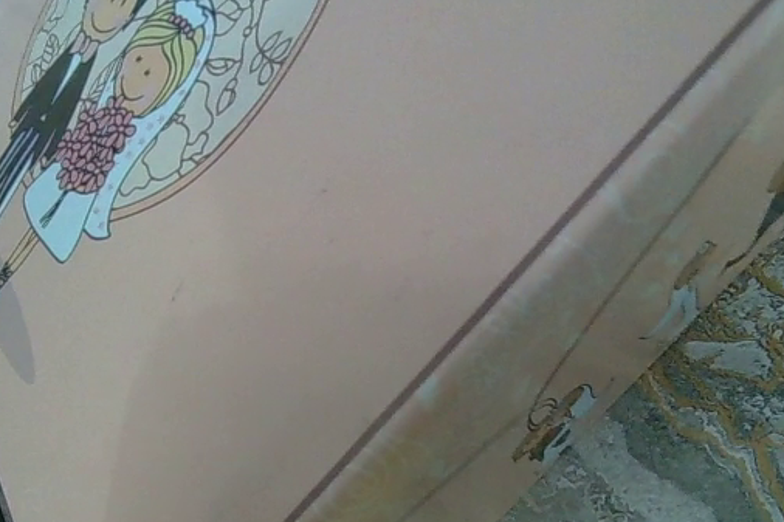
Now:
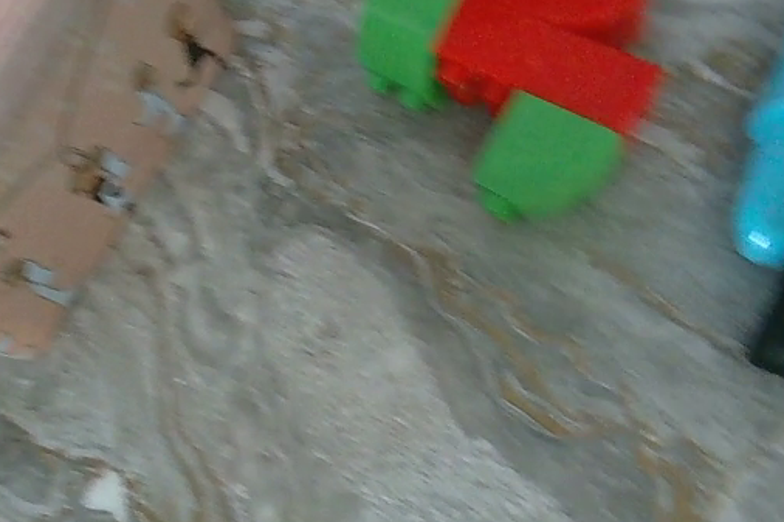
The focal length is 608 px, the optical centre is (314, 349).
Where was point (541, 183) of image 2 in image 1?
out of view
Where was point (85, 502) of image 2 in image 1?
out of view
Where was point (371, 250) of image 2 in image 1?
out of view
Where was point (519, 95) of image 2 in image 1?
out of view
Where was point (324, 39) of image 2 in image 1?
out of view
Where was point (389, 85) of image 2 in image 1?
out of view
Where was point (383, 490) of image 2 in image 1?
out of view
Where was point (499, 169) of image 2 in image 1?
out of view
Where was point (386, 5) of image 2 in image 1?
out of view
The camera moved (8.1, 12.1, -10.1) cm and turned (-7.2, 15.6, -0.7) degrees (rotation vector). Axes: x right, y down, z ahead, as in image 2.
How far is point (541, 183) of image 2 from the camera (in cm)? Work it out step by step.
Same point in image 1: out of view, so can't triangulate
Depth by eye ≈ 17.7 cm
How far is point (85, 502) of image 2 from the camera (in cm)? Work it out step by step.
Same point in image 1: out of view, so can't triangulate
Depth by eye ≈ 24.0 cm
